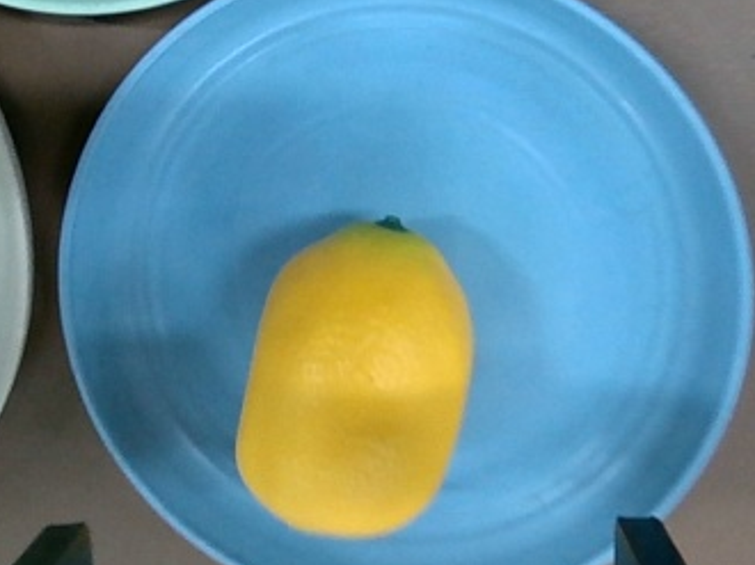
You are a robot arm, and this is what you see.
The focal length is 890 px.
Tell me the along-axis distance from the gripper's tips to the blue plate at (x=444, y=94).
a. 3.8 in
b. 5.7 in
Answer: a
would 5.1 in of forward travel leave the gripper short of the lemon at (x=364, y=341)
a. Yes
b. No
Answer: b
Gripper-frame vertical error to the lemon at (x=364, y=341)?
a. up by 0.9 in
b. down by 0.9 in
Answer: a
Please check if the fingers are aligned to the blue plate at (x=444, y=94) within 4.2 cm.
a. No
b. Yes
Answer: a
